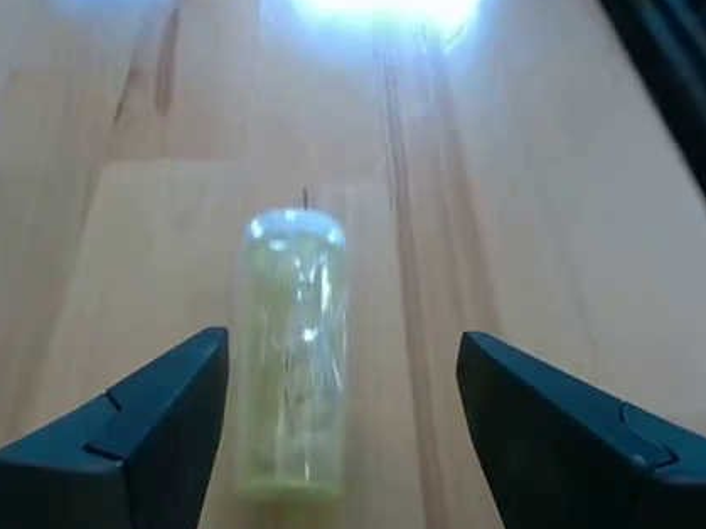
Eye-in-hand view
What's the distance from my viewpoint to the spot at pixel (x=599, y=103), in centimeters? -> about 20.0 cm
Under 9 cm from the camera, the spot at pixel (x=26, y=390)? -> nope
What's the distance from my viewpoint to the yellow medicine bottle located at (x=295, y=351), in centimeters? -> about 13.3 cm
